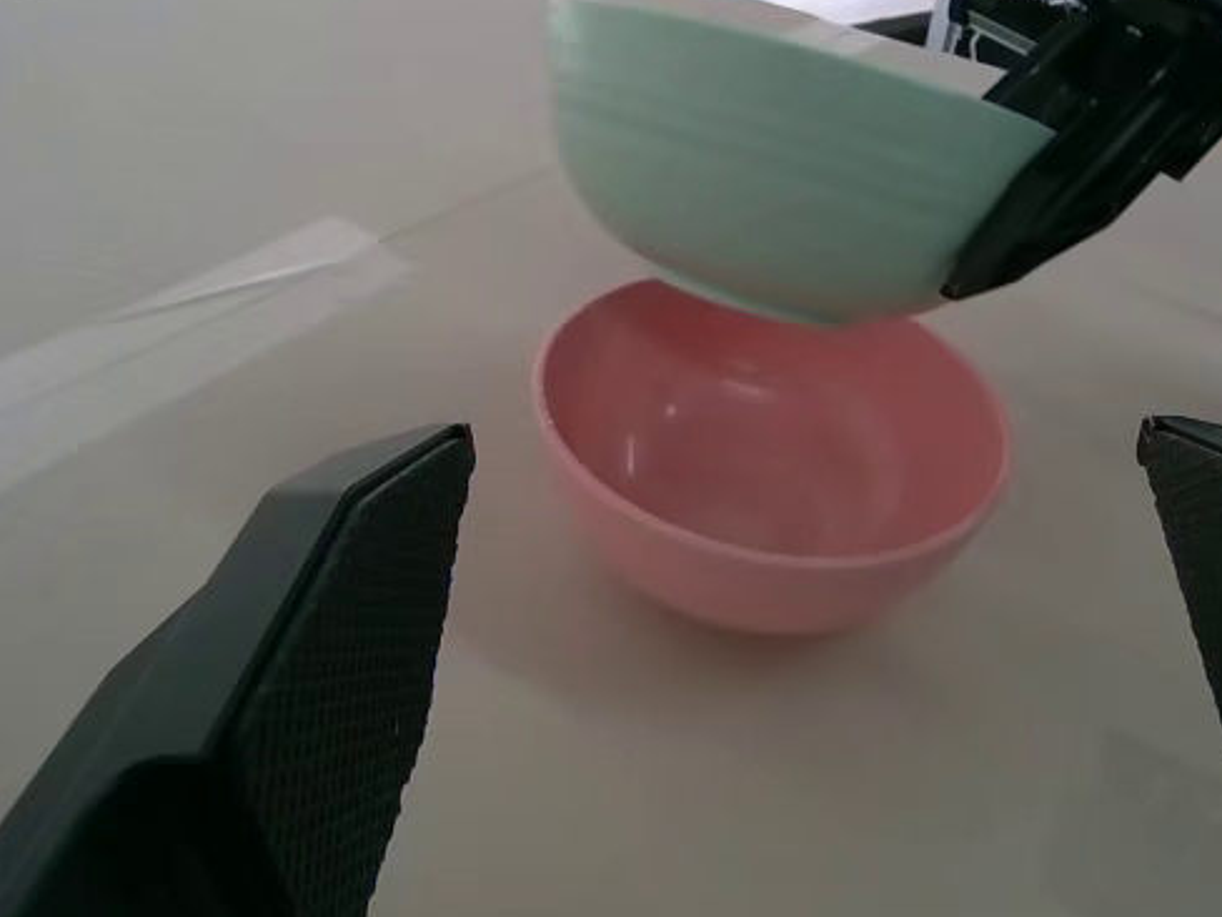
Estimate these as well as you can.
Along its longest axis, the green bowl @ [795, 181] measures 9 cm.
